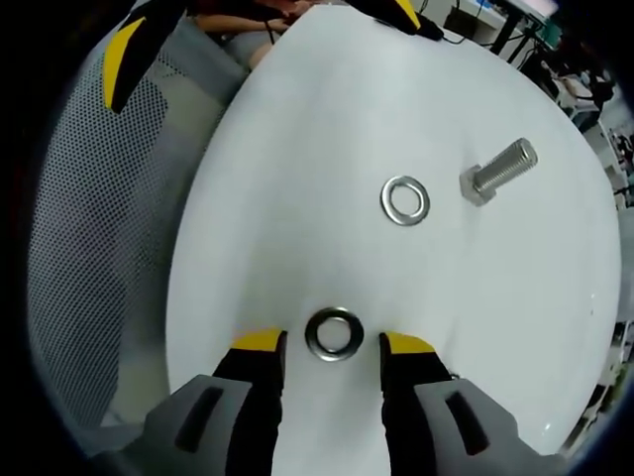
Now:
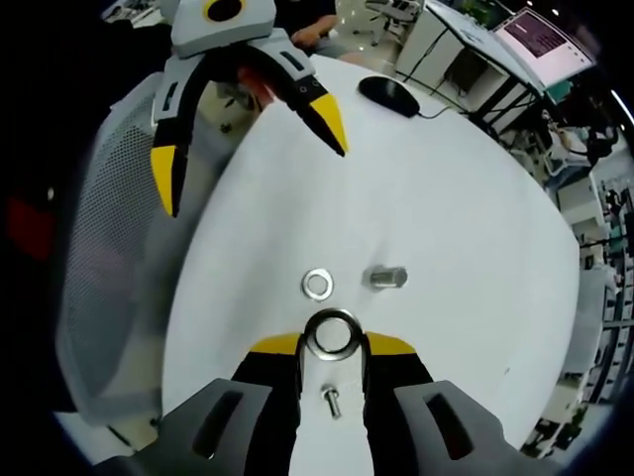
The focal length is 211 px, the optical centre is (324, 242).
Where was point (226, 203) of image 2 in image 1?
[244, 119]
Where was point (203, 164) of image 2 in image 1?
[210, 89]
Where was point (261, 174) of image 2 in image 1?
[288, 83]
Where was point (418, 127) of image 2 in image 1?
[448, 49]
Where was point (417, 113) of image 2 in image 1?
[443, 37]
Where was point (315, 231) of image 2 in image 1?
[382, 129]
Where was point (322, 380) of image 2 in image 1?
hidden
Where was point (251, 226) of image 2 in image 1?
[284, 135]
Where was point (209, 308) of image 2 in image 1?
[226, 274]
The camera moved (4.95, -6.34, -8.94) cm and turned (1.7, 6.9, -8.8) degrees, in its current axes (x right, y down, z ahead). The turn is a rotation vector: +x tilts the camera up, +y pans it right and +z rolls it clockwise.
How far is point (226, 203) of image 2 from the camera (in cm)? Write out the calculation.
Same point in image 1: (244, 119)
Lens distortion: too large to triangulate
Estimated depth ≈ 23.1 cm
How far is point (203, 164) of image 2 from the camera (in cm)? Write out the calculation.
Same point in image 1: (210, 89)
Lens distortion: too large to triangulate
Estimated depth ≈ 22.5 cm
